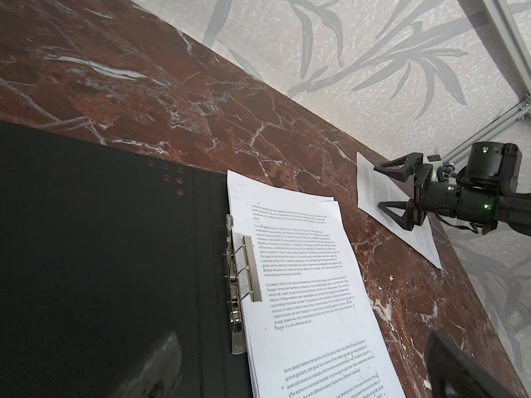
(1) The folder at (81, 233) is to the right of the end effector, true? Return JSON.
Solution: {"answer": false}
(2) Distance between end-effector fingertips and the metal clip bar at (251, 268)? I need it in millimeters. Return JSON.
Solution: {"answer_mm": 172}
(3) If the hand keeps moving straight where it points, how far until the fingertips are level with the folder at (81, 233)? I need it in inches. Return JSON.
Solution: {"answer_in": 4.6}
